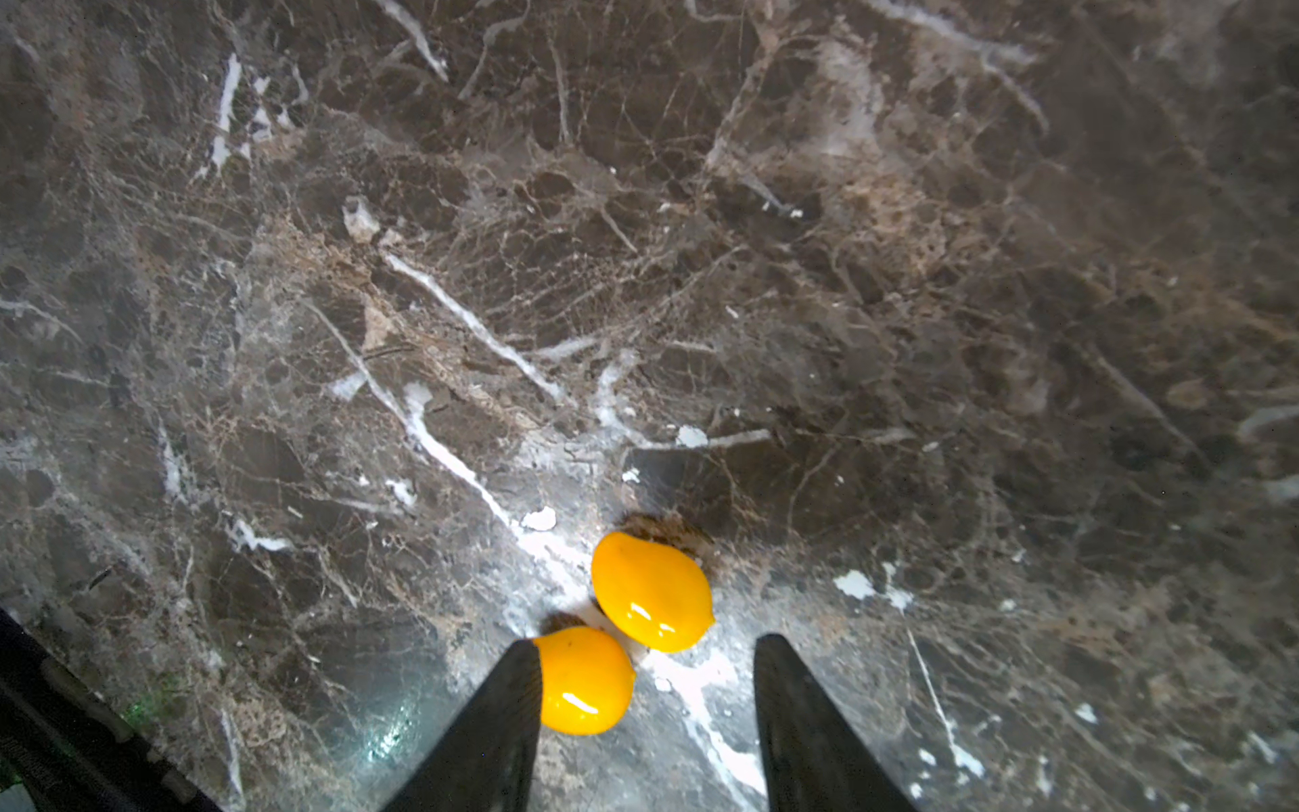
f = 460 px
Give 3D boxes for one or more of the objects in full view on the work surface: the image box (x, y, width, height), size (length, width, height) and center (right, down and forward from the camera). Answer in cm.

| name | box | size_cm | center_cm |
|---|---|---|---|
| yellow mango | [592, 532, 122, 121] | [3.7, 2.4, 2.0] | [0.2, 5.0, 13.9] |

